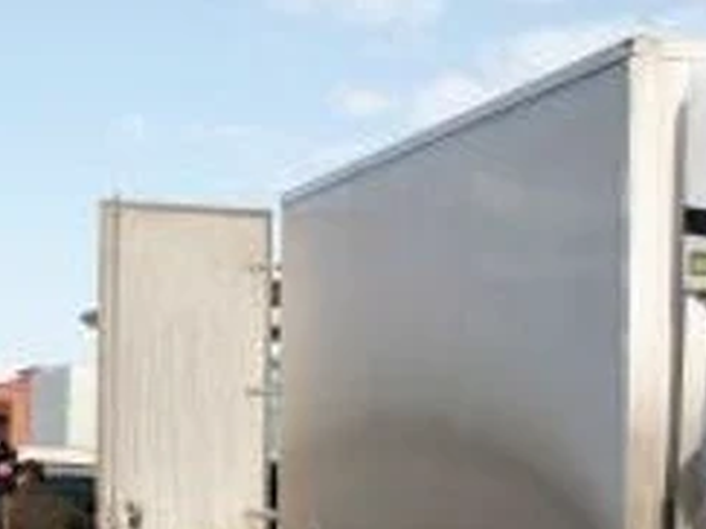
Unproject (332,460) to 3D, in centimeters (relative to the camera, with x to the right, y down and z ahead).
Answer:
(-13, 121, 1524)

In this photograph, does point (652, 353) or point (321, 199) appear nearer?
point (652, 353)

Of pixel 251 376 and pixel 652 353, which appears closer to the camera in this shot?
pixel 652 353

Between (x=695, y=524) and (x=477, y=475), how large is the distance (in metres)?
2.21

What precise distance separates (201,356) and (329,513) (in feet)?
7.10

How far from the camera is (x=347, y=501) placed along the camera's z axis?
1482cm

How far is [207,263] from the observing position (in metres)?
17.0

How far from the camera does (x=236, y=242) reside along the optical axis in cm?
1707

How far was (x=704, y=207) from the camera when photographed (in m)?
10.1

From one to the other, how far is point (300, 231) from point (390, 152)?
2340 millimetres

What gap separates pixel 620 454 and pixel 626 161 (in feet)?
3.99

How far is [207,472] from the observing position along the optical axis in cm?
1701

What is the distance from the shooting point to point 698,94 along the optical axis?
10.2 m

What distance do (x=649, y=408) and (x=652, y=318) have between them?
0.37 m

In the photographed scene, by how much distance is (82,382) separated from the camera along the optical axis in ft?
98.6

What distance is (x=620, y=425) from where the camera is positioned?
33.3 ft

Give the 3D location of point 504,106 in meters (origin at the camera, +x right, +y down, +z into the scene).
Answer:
(0.72, -0.75, 11.78)

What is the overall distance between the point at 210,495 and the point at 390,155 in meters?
3.98

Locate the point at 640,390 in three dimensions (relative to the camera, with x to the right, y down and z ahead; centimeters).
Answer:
(118, 52, 1012)

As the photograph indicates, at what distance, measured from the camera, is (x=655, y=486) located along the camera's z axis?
398 inches

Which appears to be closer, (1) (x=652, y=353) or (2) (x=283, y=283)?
(1) (x=652, y=353)
